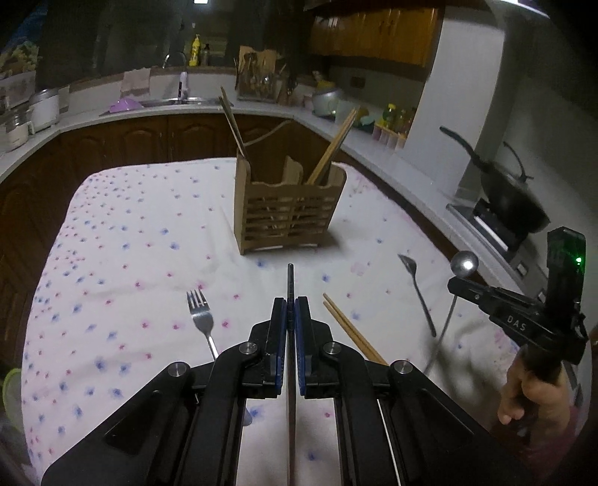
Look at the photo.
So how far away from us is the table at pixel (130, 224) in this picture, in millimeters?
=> 329 mm or so.
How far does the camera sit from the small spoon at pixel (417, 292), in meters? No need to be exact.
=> 0.35 m, roughly.
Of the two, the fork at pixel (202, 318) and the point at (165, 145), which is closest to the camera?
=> It looks like the fork at pixel (202, 318) is nearer.
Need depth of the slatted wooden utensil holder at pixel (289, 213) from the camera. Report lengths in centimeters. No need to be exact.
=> About 32 cm.
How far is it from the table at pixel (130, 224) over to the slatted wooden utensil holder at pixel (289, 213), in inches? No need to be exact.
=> My estimate is 11 in.
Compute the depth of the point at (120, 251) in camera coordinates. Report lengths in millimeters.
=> Somewhere near 282 mm.
